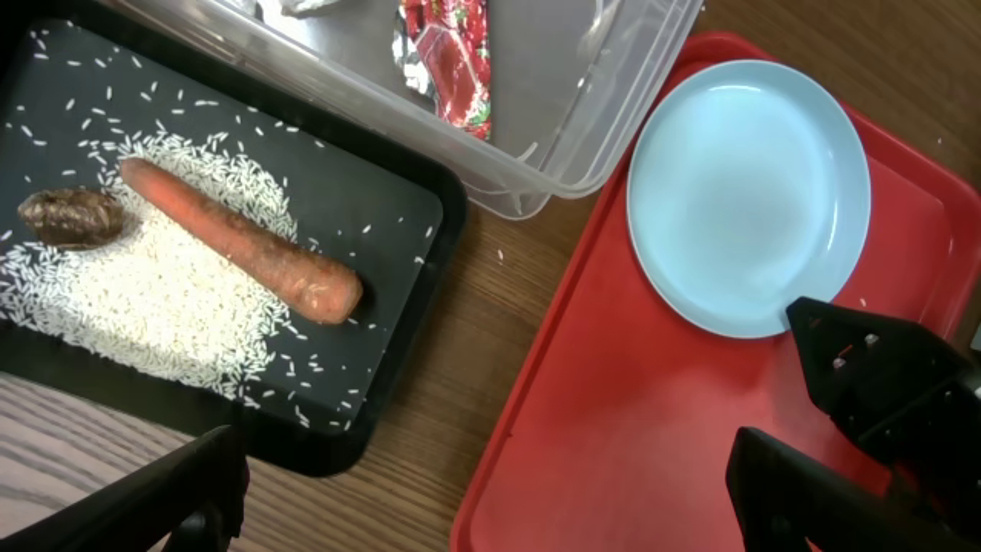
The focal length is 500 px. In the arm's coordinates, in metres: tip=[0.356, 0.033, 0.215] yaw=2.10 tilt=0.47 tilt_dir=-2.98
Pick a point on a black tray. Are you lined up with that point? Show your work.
Black tray: pixel (402, 331)
Spot straight below the gripper: (426, 322)
Error right in the picture ≈ -0.015 m
Error up in the picture ≈ -0.005 m
Picture right, in the arm's axes = (cos(yaw), sin(yaw)) = (cos(2.10), sin(2.10)) = (-0.505, 0.863)
Picture up, in the arm's axes = (-sin(yaw), cos(yaw)) = (-0.863, -0.505)
Move = error right × picture right + error up × picture up = -0.015 × (-0.505, 0.863) + (-0.005) × (-0.863, -0.505) = (0.012, -0.010) m
New position = tip + move = (0.356, 0.033) + (0.012, -0.010) = (0.368, 0.023) m
Length of the move = √(0.012² + (-0.010)²) = 0.016 m
Lined up (within 0.02 m)? 0.016 < 0.02, so yes
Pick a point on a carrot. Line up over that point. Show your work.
Carrot: pixel (246, 244)
Spot straight below the gripper: (426, 322)
Error right in the picture ≈ -0.098 m
Error up in the picture ≈ 0.046 m
Picture right, in the arm's axes = (cos(yaw), sin(yaw)) = (cos(2.10), sin(2.10)) = (-0.505, 0.863)
Picture up, in the arm's axes = (-sin(yaw), cos(yaw)) = (-0.863, -0.505)
Move = error right × picture right + error up × picture up = -0.098 × (-0.505, 0.863) + 0.046 × (-0.863, -0.505) = (0.010, -0.108) m
New position = tip + move = (0.356, 0.033) + (0.010, -0.108) = (0.366, -0.075) m
Length of the move = √(0.010² + (-0.108)²) = 0.108 m
Lined up before the move (within 0.02 m)? 0.108 ≥ 0.02, so no
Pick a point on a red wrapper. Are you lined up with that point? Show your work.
Red wrapper: pixel (452, 55)
Spot straight below the gripper: (426, 322)
Error right in the picture ≈ 0.014 m
Error up in the picture ≈ 0.160 m
Picture right, in the arm's axes = (cos(yaw), sin(yaw)) = (cos(2.10), sin(2.10)) = (-0.505, 0.863)
Picture up, in the arm's axes = (-sin(yaw), cos(yaw)) = (-0.863, -0.505)
Move = error right × picture right + error up × picture up = 0.014 × (-0.505, 0.863) + 0.160 × (-0.863, -0.505) = (-0.145, -0.069) m
New position = tip + move = (0.356, 0.033) + (-0.145, -0.069) = (0.211, -0.036) m
Length of the move = √((-0.145)² + (-0.069)²) = 0.161 m
Lined up (within 0.02 m)? 0.161 ≥ 0.02, so no
